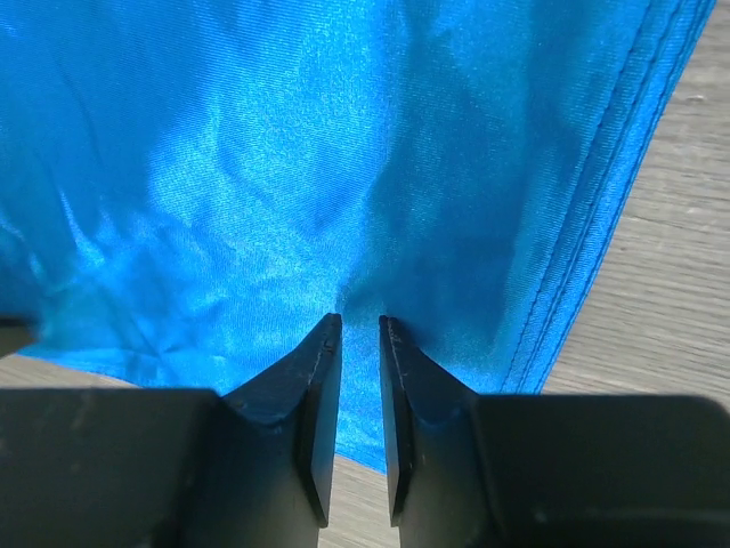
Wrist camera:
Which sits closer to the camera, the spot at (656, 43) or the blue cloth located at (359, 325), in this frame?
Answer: The spot at (656, 43).
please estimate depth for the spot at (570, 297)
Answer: 12.3 centimetres.
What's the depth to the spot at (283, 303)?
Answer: 16.2 centimetres.
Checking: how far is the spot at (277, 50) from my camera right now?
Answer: 11.6 centimetres.
